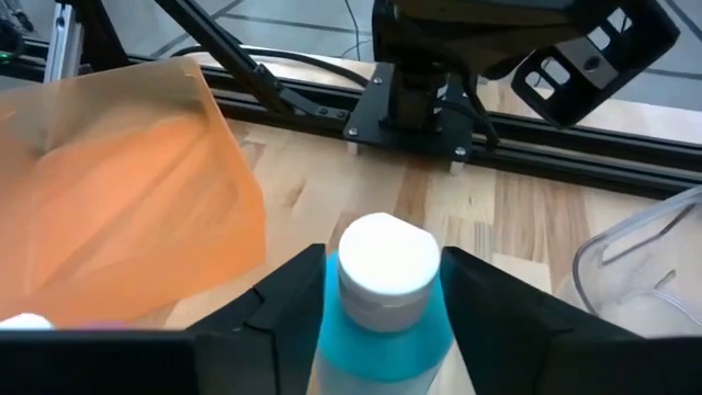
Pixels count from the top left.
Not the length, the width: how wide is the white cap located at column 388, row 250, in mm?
It's about 24 mm across.
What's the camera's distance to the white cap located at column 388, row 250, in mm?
95 mm from the camera.
